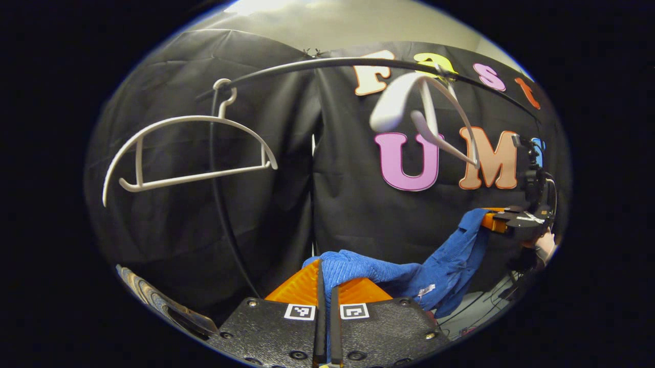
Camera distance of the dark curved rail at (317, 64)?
179 millimeters

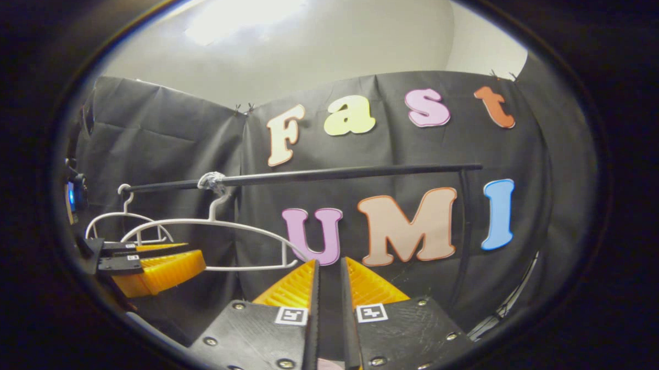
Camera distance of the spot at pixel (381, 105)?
670 millimeters

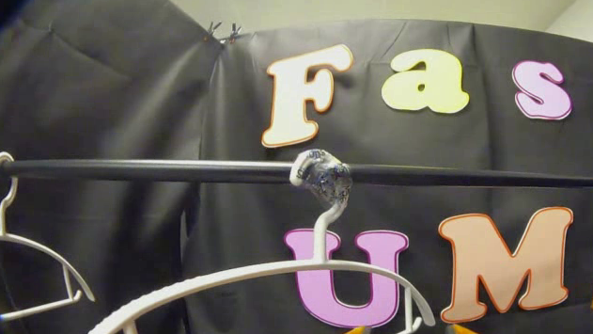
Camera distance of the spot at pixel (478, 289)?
523 millimeters

